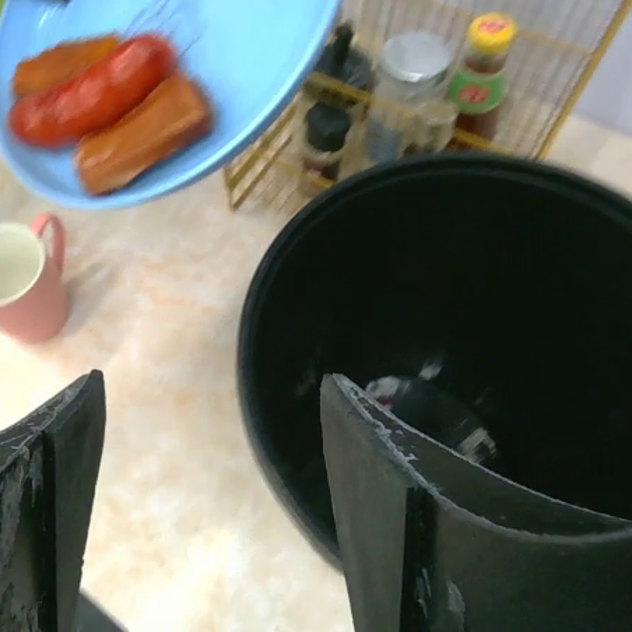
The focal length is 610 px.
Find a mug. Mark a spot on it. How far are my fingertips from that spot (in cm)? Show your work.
Where the fingertips would meet: at (212, 384), depth ~ 14.9 cm
Mug: at (7, 274), depth ~ 57.3 cm
Ahead = object depth - fingertip depth = 57.3 - 14.9 = 42.4 cm
Right of the fingertips ~ -20.5 cm
Down from the fingertips ~ -4.5 cm
Total distance = sqrt(ahead**2 + right**2 + down**2) = sqrt(42.4**2 + (-20.5)**2 + (-4.5)**2) = 47.3 cm
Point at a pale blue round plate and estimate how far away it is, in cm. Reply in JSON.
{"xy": [242, 13], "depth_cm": 26.7}
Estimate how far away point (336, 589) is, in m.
0.477
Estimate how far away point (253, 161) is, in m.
0.643
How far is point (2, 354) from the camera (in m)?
0.595
